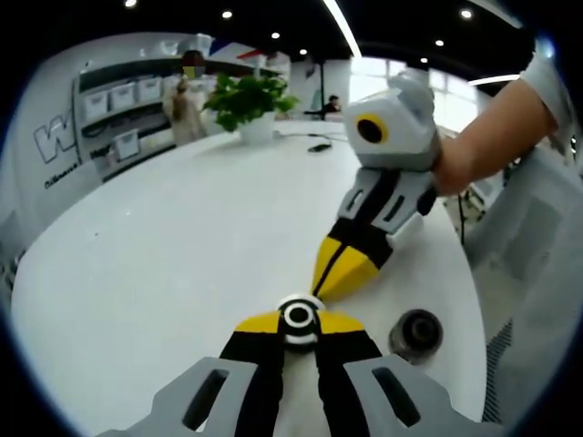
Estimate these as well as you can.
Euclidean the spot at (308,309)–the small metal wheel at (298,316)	0.3 in.
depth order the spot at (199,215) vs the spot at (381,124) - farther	The spot at (199,215).
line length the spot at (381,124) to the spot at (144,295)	10.4 in.
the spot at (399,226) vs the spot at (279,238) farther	The spot at (279,238).
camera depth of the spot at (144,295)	5.7 in.
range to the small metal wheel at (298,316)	4.8 in.
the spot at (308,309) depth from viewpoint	4.8 in.
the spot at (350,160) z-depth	18.9 in.
